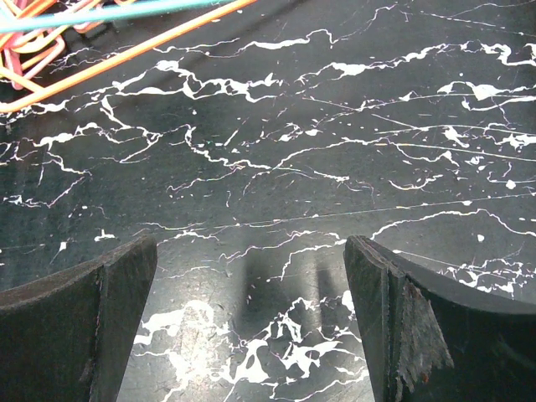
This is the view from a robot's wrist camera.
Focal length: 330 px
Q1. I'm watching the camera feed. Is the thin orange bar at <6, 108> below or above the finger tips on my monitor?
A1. above

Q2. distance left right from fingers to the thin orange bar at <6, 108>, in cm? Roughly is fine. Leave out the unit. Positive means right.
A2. -20

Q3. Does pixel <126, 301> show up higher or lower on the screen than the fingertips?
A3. lower

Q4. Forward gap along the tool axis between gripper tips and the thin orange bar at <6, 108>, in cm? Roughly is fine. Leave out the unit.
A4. 14

